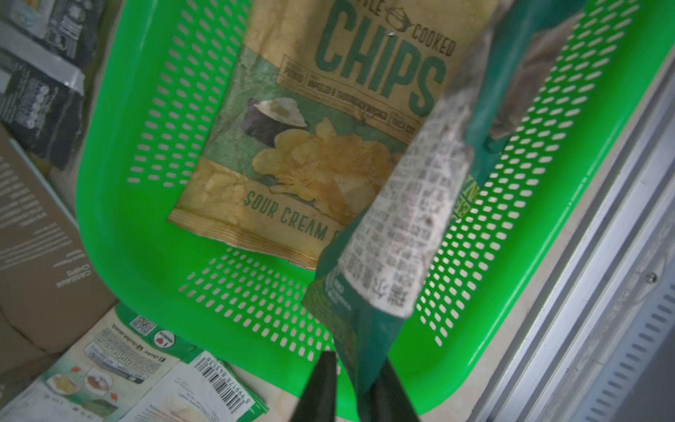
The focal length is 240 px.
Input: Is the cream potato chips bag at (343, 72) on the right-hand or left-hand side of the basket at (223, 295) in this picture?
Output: right
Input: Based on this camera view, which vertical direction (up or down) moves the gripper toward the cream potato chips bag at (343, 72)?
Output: up
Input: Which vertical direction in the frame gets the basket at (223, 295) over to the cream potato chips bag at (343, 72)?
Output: up
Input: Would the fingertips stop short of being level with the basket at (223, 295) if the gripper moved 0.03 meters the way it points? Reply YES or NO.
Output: YES
